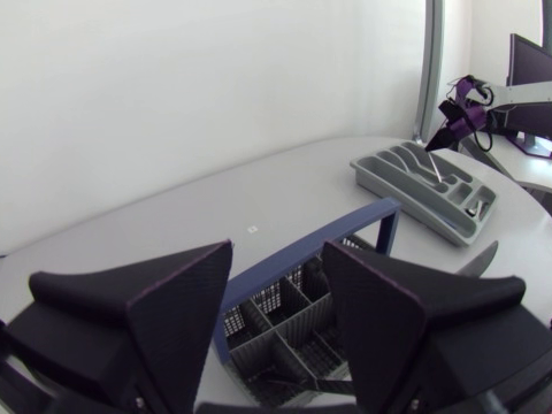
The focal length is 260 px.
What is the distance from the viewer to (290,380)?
0.237 m

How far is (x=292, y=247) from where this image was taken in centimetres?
19.4

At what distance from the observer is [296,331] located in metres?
0.273

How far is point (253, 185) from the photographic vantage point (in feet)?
2.188

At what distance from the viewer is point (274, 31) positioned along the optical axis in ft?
2.000

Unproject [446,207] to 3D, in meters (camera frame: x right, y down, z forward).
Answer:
(0.391, 0.008, 0.508)

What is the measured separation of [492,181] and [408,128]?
2.306ft

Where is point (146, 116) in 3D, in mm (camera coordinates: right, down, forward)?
(-316, -214, 551)

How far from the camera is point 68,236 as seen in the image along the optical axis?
51.1 centimetres

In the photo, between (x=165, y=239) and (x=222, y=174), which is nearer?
(x=165, y=239)

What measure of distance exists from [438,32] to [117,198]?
1.150 metres

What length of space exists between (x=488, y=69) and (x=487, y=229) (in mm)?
1791

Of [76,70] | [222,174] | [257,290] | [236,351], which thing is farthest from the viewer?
[222,174]

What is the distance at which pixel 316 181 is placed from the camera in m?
0.672

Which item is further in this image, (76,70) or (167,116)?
(167,116)

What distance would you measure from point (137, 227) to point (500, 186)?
1.050 meters

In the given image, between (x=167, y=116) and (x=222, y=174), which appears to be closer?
(x=167, y=116)

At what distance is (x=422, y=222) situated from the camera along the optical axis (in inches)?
20.03

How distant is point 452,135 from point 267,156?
1.760 feet

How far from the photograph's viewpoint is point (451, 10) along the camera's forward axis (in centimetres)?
101.8

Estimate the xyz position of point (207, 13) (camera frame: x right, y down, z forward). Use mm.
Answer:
(-170, -468, 491)

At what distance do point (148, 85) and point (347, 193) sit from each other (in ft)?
1.808

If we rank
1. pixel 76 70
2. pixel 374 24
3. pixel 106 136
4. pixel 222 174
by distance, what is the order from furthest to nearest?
pixel 374 24
pixel 222 174
pixel 106 136
pixel 76 70
